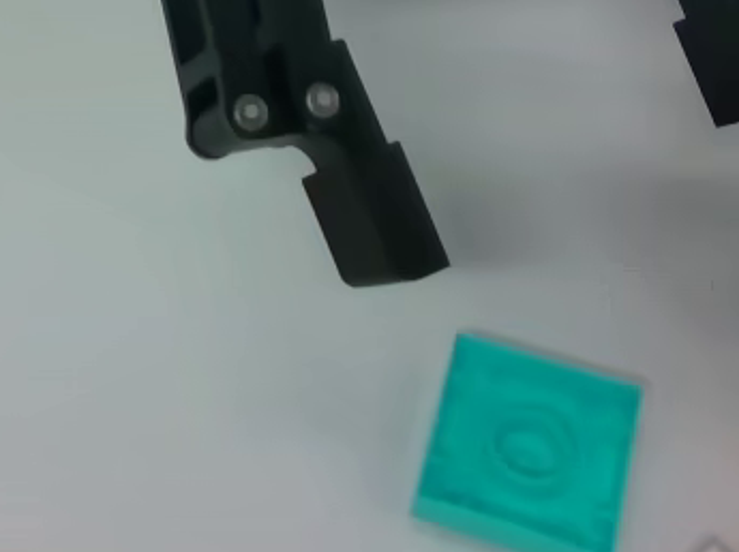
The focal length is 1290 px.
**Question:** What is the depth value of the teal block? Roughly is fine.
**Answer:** 22 cm.

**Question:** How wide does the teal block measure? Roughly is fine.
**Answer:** 3 cm.

